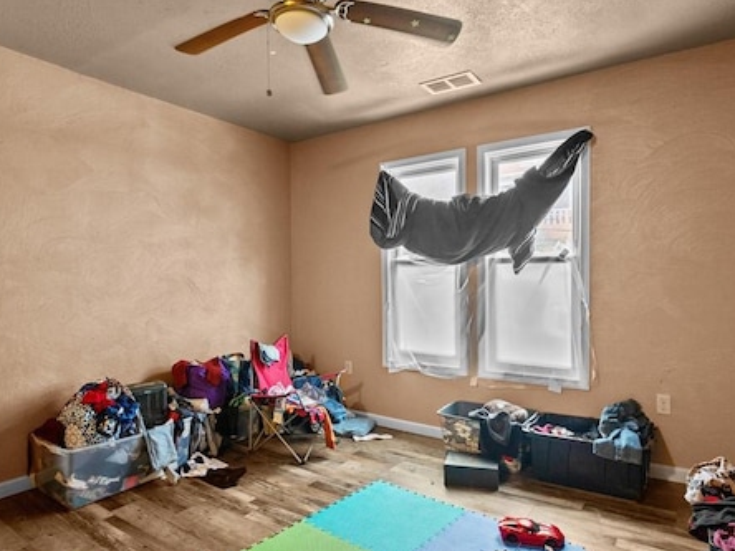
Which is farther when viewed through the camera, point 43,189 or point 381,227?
point 381,227

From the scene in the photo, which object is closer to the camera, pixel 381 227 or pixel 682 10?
pixel 682 10

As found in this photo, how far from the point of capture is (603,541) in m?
2.21

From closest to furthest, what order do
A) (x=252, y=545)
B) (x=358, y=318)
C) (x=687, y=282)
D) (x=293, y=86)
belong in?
(x=252, y=545)
(x=687, y=282)
(x=293, y=86)
(x=358, y=318)

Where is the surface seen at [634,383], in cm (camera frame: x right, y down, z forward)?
(170, 69, 295)

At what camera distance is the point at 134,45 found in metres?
2.75

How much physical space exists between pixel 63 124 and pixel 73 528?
238 centimetres

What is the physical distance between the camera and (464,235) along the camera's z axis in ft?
11.2

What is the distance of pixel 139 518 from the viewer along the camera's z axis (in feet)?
8.20

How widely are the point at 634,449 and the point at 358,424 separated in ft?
6.91

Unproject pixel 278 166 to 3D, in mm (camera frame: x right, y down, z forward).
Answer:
(-844, -1037, 4564)

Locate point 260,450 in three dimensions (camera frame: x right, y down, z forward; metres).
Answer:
(-0.81, 1.34, 3.53)

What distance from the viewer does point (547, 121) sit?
10.7 feet

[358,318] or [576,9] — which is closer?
[576,9]

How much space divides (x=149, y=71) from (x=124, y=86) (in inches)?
14.5

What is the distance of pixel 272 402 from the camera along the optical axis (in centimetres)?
334

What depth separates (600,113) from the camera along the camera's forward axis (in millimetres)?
3073

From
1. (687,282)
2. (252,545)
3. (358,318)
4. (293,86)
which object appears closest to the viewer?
(252,545)

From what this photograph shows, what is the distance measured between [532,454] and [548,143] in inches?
82.6

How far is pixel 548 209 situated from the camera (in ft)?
10.3

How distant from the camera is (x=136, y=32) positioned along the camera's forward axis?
2.60 metres

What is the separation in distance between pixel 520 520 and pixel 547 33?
8.45ft

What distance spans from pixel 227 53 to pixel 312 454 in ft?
8.97
